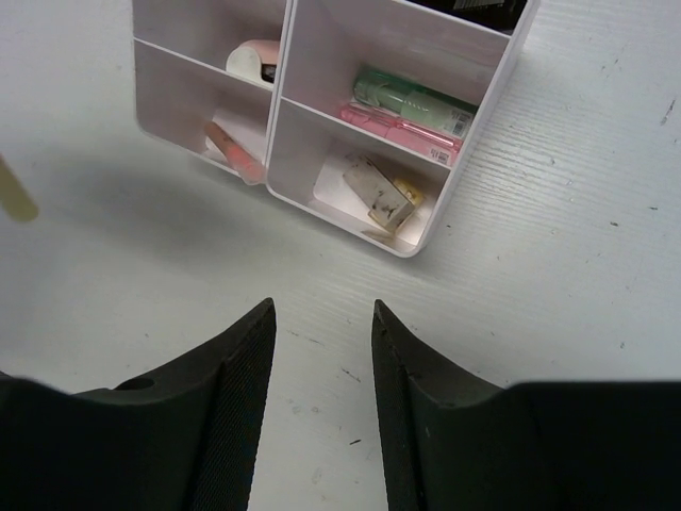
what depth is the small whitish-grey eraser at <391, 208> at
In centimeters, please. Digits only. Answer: 25.1
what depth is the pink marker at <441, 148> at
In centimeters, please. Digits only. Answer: 25.0
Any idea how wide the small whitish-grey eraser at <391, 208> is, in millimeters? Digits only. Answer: 20
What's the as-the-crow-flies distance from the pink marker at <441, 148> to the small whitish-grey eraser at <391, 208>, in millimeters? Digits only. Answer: 47
